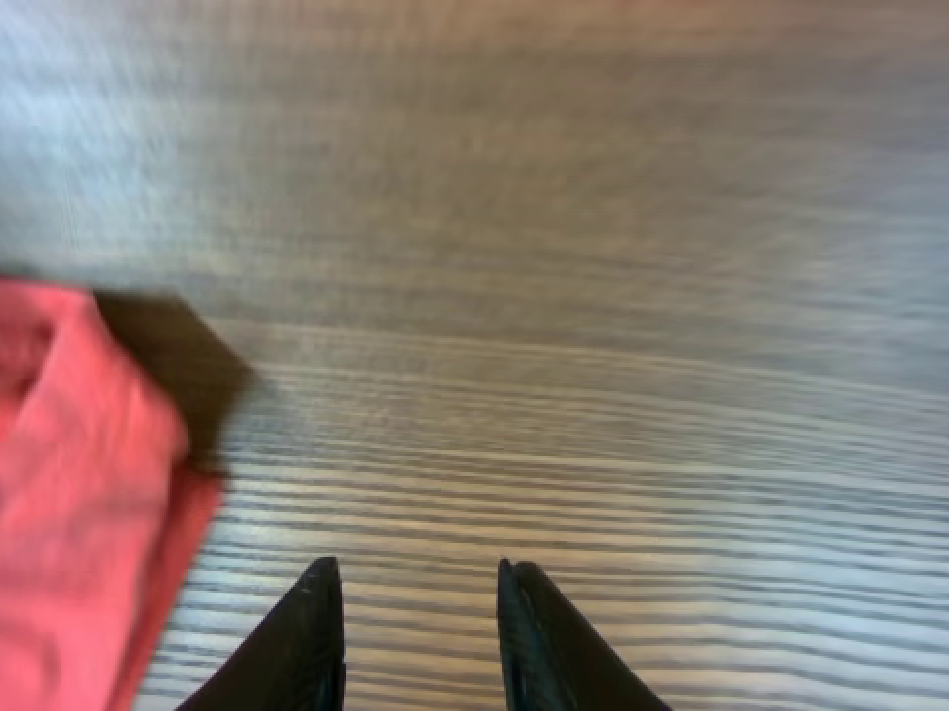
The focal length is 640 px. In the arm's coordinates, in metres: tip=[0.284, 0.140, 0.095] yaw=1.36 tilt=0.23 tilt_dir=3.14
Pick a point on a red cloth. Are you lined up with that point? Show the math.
Red cloth: at (8, 516)
Where the gripper would land: (453, 397)
Gap right in the picture ≈ -0.135 m
Gap up in the picture ≈ -0.036 m
Picture right, in the arm's axes = (cos(yaw), sin(yaw)) = (cos(1.36), sin(1.36)) = (0.209, 0.978)
Picture up, in the arm's axes = (-sin(yaw), cos(yaw)) = (-0.978, 0.209)
Move = gap right * picture right + gap up * picture up = -0.135 * (0.209, 0.978) + (-0.036) * (-0.978, 0.209) = (0.007, -0.140) m
Target = tip + move = (0.284, 0.140) + (0.007, -0.140) = (0.291, 0.000) m
Distance to move = sqrt(0.007^2 + (-0.140)^2) = 0.140 m
Lined up (within 0.02 m)? 0.140 >= 0.02, so no
